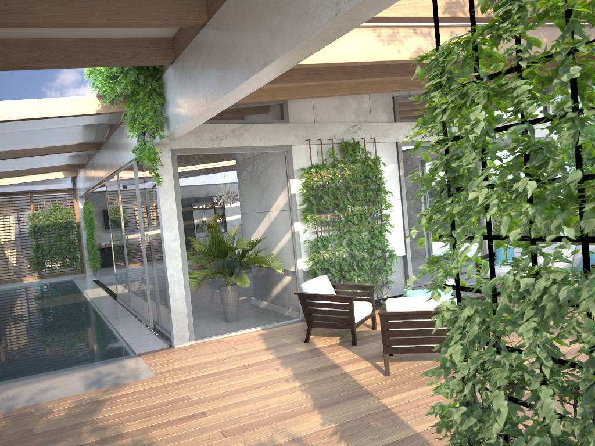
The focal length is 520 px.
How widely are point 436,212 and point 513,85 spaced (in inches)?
25.7

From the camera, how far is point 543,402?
179cm

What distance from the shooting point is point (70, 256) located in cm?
1857

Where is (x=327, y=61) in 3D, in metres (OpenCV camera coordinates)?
(0.31, -1.69, 5.40)

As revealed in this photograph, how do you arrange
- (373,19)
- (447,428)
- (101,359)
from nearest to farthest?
(447,428) < (373,19) < (101,359)

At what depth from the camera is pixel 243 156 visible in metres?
7.41

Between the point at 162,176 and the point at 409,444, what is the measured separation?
433cm

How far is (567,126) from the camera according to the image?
5.38 ft

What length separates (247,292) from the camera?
24.3 ft

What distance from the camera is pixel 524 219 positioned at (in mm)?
1797

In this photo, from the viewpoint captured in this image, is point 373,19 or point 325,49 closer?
point 373,19

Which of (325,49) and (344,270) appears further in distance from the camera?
(344,270)

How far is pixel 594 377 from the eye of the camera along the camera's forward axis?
5.51ft

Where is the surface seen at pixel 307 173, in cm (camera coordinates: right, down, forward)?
(15, -73, 770)

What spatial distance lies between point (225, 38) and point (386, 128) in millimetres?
4821

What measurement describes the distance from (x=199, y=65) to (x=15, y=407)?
3830 millimetres

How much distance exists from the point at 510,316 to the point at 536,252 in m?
0.27

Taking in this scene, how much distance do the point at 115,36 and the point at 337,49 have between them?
228 centimetres

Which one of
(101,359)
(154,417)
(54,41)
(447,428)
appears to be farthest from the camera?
(101,359)

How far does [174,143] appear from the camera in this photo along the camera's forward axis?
690cm

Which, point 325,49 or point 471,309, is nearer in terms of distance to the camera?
point 471,309

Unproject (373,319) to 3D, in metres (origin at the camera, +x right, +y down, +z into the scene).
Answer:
(1.01, 1.28, 6.85)

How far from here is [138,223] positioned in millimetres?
8383
